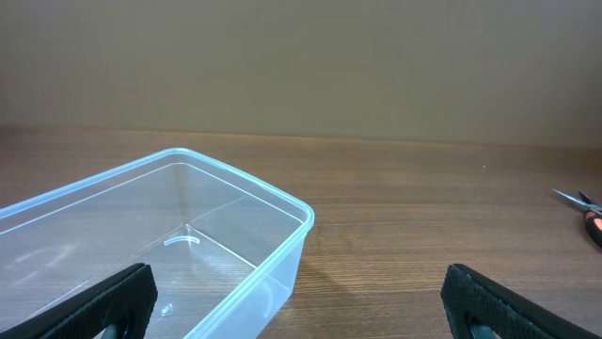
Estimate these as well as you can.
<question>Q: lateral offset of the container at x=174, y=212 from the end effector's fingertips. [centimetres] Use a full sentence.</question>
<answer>In the left-right direction, the container at x=174, y=212 is displaced from the claw by 14.6 centimetres to the left.</answer>
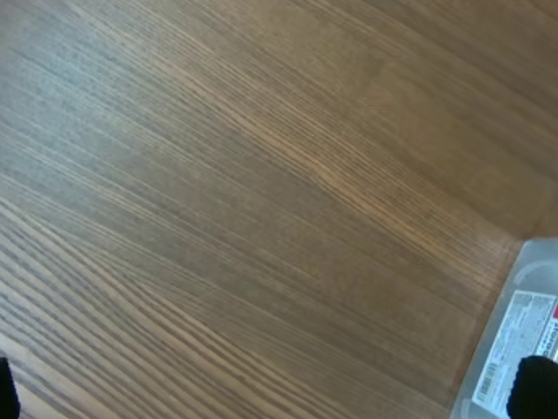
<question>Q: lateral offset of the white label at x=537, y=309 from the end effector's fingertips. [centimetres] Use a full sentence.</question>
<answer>In the left-right direction, the white label at x=537, y=309 is displaced from the claw by 16.8 centimetres to the right.</answer>
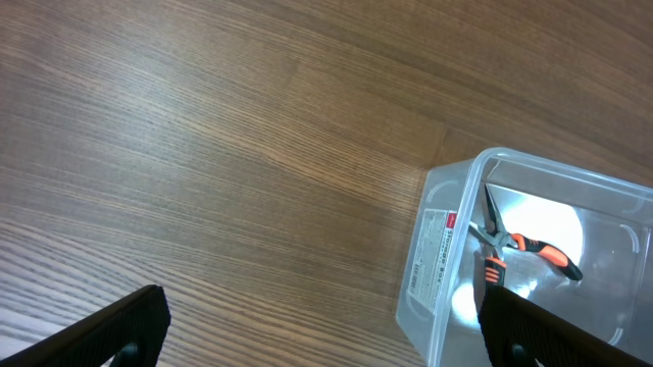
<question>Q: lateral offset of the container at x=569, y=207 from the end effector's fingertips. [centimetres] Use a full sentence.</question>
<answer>In the left-right direction, the container at x=569, y=207 is displaced from the claw by 27.0 centimetres to the right.</answer>
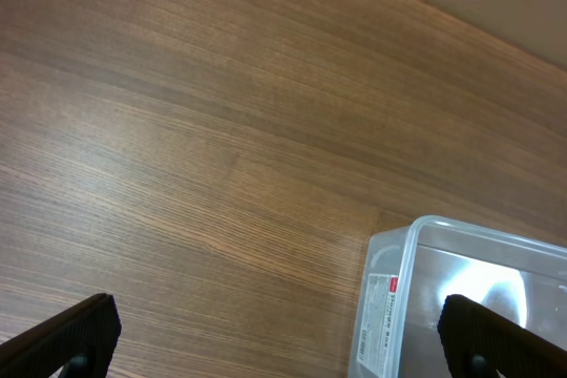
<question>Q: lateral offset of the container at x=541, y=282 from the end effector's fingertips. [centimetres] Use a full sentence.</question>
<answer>In the left-right direction, the container at x=541, y=282 is displaced from the claw by 30.6 centimetres to the right.</answer>
